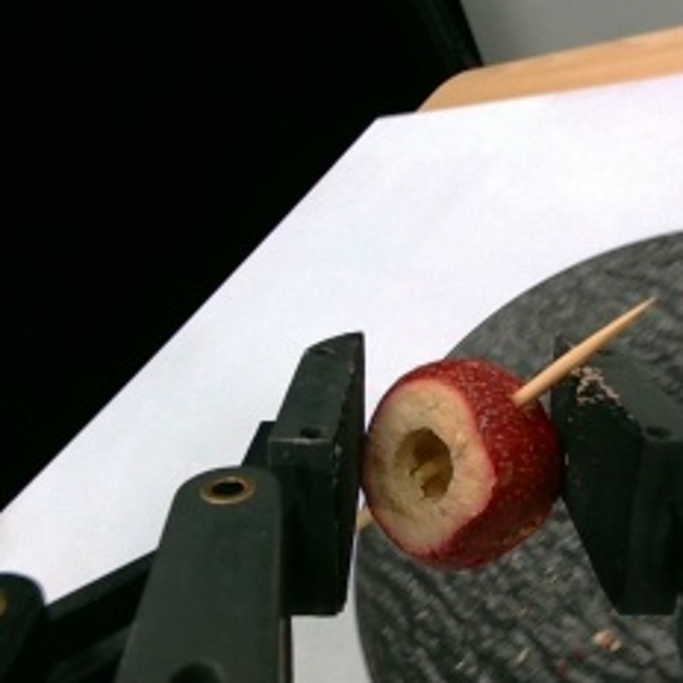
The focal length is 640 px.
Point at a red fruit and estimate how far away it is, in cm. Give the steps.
Location: (463, 451)
Opposite edges: (462, 360), (462, 566)
Span in pixels = 566 - 360 = 206 px
Real span ~ 3.0 cm
Distance from the camera = focal length * real span / span in pixels = 640 * 3.0 / 206 = 9.3 cm
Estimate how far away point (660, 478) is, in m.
0.073
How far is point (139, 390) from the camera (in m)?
0.461
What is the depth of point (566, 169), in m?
0.361
